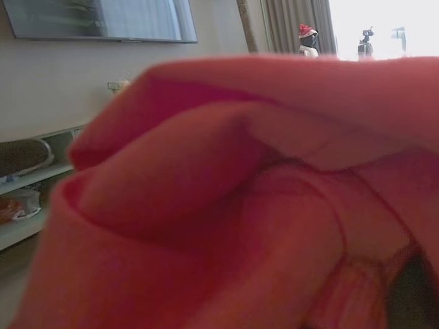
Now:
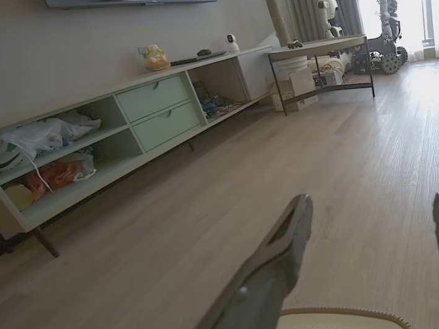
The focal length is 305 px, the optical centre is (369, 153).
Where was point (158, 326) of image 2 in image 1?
out of view
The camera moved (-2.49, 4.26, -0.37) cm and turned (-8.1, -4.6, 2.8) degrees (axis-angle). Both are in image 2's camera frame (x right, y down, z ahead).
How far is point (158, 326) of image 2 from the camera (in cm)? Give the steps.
Same point in image 1: out of view, so can't triangulate
Depth by eye ≈ 74.7 cm
